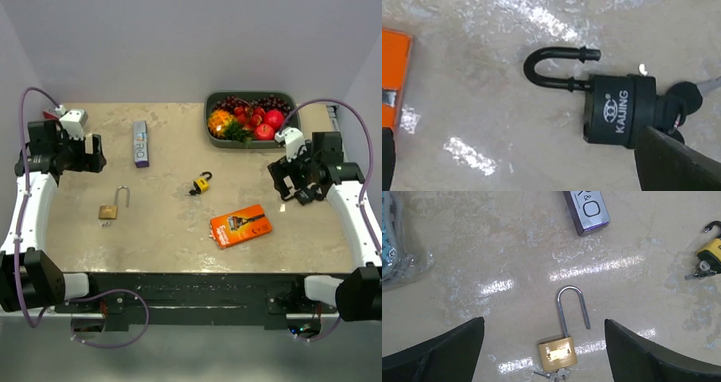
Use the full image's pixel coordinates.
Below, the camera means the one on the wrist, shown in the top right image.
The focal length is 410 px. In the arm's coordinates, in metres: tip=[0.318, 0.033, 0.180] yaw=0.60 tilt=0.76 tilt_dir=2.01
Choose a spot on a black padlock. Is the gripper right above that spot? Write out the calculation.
Black padlock: pixel (621, 110)
Going straight down, the gripper lands at: (484, 79)
Gap right in the picture ≈ 0.099 m
Gap up in the picture ≈ -0.022 m
Picture right, in the arm's axes = (cos(yaw), sin(yaw)) = (cos(0.60), sin(0.60)) = (0.825, 0.565)
Picture up, in the arm's axes = (-sin(yaw), cos(yaw)) = (-0.565, 0.825)
Move = gap right × picture right + gap up × picture up = 0.099 × (0.825, 0.565) + (-0.022) × (-0.565, 0.825) = (0.094, 0.038) m
Target = tip + move = (0.318, 0.033) + (0.094, 0.038) = (0.412, 0.071) m
Length of the move = √(0.094² + 0.038²) = 0.101 m
Lined up (within 0.02 m)? 0.101 ≥ 0.02, so no
